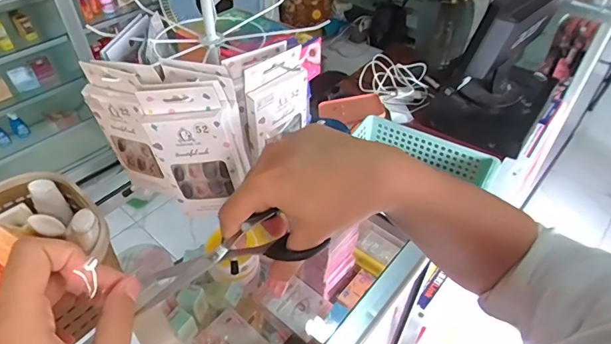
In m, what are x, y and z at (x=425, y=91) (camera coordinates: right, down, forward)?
(0.318, -0.213, 1.120)

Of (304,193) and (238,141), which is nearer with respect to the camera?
(304,193)

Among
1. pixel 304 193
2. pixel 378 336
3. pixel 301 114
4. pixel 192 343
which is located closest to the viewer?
pixel 304 193

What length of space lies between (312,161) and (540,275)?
22.3cm

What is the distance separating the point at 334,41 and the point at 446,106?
1.878 m

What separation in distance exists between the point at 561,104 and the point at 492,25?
1.326 feet

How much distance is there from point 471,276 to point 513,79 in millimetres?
777

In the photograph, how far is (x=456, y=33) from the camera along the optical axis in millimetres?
1162

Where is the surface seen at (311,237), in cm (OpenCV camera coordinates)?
(0.4, 4.7, 30.2)

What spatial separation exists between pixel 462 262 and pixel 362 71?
2.785 feet

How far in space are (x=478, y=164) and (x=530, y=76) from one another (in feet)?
1.100

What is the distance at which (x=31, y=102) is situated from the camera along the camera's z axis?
1.645 m

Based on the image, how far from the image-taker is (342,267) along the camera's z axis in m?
0.670

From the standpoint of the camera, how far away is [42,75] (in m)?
1.654

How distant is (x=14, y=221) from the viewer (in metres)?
0.441

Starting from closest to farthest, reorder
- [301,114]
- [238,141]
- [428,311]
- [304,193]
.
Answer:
[304,193], [238,141], [301,114], [428,311]

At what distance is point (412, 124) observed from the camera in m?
1.055

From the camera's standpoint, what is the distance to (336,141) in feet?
1.044

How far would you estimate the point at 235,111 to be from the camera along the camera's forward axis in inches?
14.76

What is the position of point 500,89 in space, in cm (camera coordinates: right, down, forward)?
(45.7, -19.5, 99.2)

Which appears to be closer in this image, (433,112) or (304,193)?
(304,193)

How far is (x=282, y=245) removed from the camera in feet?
1.056

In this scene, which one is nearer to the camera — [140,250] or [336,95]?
[140,250]
